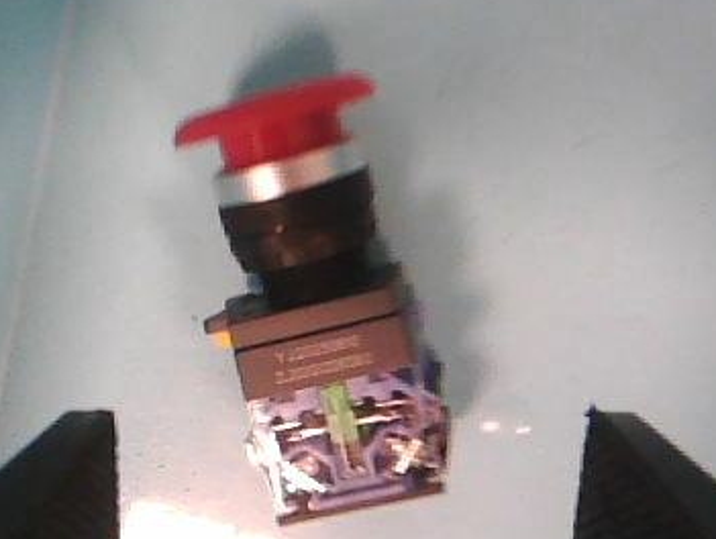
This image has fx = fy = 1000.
What's the range from the camera to the spot at pixel [327, 68] in mm?

About 226 mm.

Estimate depth: the spot at pixel [537, 141]. Measure in mm.

About 225 mm.

In this photo, does the spot at pixel [627, 66] lie less than 90 mm from the point the shot was taken from? (Y/N)

N.

I'd like to know the distance between the spot at pixel [627, 66] and the spot at pixel [131, 243]. Measure in mm.

About 119 mm.

Looking at this photo, what's the depth of the spot at pixel [66, 364] in mm?

About 239 mm.

I want the one farther from the camera, the spot at pixel [623, 80] or the spot at pixel [68, 419].

The spot at pixel [623, 80].

From where this photo was taken, how far away is the spot at pixel [131, 243] in mm?

About 235 mm.

